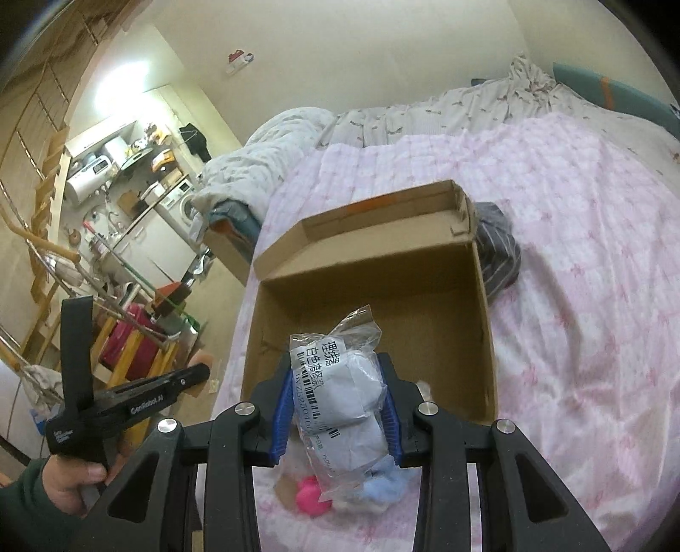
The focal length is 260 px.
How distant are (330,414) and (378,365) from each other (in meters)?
0.029

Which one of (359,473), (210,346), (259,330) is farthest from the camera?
(210,346)

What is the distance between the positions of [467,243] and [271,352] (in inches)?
11.27

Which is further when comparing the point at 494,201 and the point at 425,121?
the point at 425,121

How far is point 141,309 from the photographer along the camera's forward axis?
1.681m

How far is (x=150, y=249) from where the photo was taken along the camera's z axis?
2.092 m

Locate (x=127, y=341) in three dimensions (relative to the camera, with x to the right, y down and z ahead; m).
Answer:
(-1.526, 0.337, 1.419)

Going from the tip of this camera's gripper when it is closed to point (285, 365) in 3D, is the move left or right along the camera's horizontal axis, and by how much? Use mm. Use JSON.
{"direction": "left", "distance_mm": 23}

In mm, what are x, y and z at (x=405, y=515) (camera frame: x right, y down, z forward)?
(73, 238, 200)

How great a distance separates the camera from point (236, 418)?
0.232 ft

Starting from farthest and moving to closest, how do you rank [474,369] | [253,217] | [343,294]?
[253,217]
[343,294]
[474,369]

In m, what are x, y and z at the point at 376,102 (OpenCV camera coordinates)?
(0.234, -1.158, 1.258)

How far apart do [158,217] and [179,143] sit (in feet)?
3.285

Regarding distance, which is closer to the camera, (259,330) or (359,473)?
(359,473)

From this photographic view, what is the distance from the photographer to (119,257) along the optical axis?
1280mm

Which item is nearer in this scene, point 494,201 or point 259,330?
point 259,330

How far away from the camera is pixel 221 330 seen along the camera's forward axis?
150.1 centimetres

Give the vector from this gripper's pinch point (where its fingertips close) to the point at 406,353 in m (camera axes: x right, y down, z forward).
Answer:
(0.087, 0.039, 0.197)

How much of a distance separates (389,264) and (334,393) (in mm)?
214

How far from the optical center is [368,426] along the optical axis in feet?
0.326

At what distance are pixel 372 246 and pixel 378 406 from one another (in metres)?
0.242

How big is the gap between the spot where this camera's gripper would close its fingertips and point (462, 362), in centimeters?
22.2

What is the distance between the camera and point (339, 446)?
0.098 meters

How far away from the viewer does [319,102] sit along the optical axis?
1.301 m

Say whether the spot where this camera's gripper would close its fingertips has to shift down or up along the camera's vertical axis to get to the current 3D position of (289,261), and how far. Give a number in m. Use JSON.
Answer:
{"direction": "up", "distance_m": 0.087}

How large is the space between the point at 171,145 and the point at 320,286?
328.3cm

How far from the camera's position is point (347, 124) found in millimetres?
922
